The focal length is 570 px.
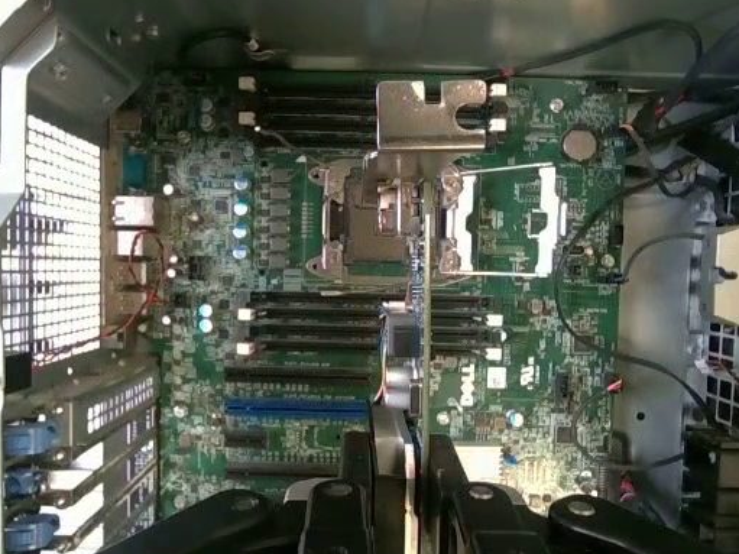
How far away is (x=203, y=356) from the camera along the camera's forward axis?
351 millimetres

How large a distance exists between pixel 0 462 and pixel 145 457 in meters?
0.138

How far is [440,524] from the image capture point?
0.115m

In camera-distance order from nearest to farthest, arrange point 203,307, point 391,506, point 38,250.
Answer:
point 391,506 < point 38,250 < point 203,307

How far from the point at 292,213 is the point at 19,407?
181mm

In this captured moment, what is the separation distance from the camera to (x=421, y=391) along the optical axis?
15.2 cm

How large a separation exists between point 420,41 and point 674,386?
0.874ft

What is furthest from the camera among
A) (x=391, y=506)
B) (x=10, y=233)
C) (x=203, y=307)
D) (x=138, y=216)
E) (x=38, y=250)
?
(x=203, y=307)

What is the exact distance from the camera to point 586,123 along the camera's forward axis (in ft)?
1.148

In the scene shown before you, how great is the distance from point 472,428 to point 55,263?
250mm

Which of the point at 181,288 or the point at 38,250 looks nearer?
the point at 38,250

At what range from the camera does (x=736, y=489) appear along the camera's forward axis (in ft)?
0.925

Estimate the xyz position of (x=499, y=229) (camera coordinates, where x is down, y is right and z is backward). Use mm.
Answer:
(-29, 79, -350)

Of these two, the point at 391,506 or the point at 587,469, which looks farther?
the point at 587,469

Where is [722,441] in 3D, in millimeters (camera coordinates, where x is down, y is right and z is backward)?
(83, 177, -284)

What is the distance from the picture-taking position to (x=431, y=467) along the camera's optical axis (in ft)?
0.427

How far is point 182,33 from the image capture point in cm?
30.0

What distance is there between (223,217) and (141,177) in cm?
5.5

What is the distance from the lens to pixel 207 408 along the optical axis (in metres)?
0.351

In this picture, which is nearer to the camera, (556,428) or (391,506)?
(391,506)

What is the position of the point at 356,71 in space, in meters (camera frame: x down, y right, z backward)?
(-0.124, -0.008, -0.349)

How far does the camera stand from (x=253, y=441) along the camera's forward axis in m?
0.343

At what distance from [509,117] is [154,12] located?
0.674 ft
